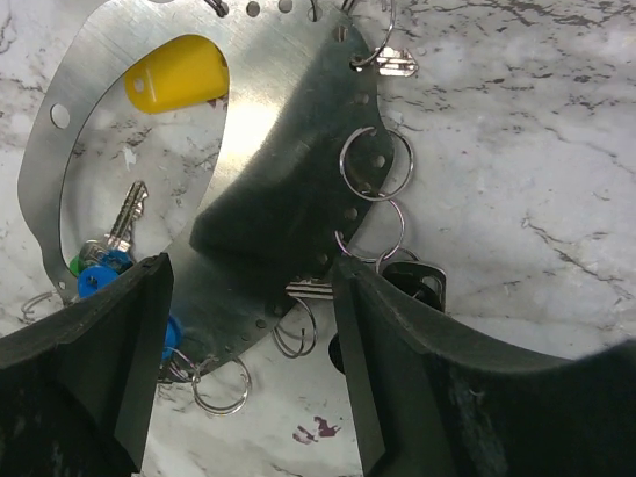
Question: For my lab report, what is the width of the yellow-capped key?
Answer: 2.1cm

